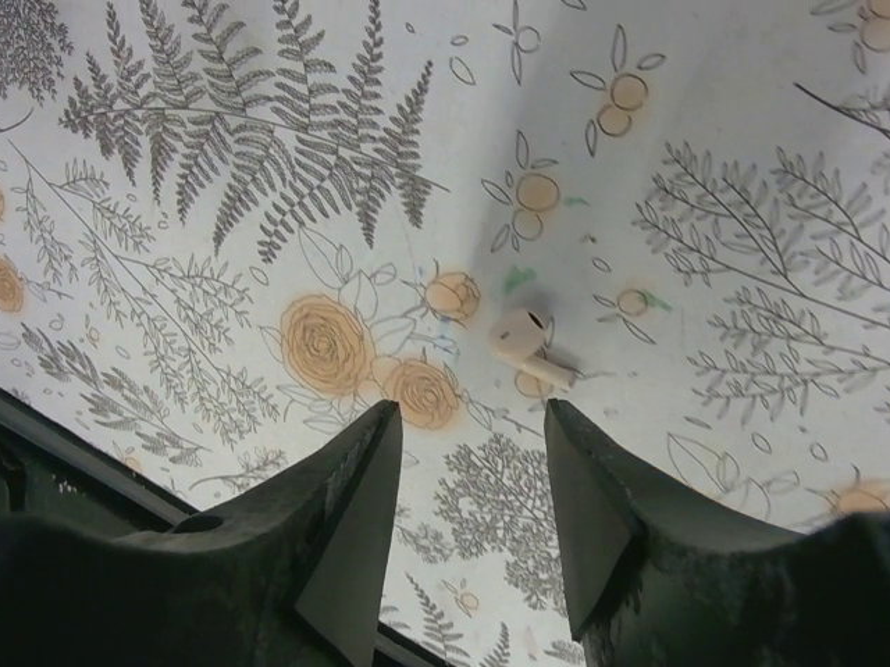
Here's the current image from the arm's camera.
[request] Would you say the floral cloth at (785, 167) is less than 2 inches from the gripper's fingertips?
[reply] no
